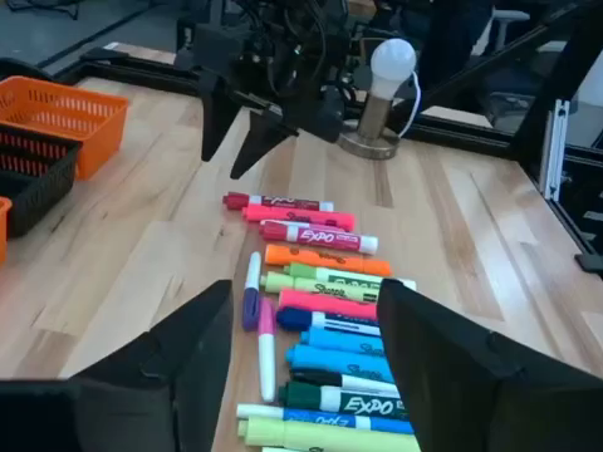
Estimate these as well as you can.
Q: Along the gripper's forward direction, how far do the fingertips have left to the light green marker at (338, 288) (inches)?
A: 8.7 inches
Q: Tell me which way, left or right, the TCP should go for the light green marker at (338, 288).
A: right
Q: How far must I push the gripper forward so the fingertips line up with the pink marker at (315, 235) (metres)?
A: 0.284 metres
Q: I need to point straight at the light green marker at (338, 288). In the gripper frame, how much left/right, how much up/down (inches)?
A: 1.9 inches to the right, 4.5 inches down
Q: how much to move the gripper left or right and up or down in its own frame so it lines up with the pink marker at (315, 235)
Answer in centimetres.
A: 3.3 centimetres to the right, 8.9 centimetres down
